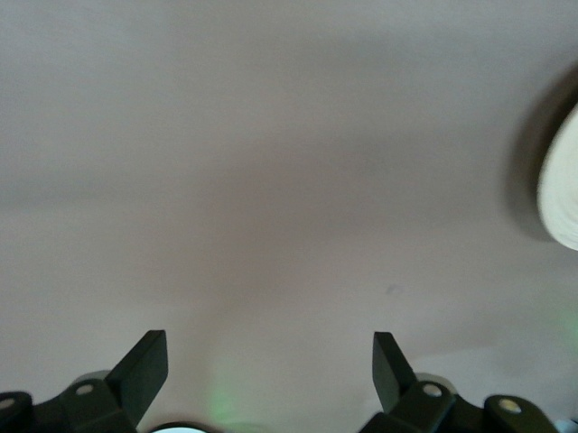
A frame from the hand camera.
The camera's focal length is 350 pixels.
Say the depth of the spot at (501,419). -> 91 mm
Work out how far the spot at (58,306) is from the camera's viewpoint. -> 470 mm
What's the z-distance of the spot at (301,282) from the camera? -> 522 mm
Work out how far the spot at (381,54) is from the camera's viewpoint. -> 389 mm
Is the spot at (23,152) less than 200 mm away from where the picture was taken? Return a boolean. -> false
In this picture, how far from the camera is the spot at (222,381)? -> 593 mm
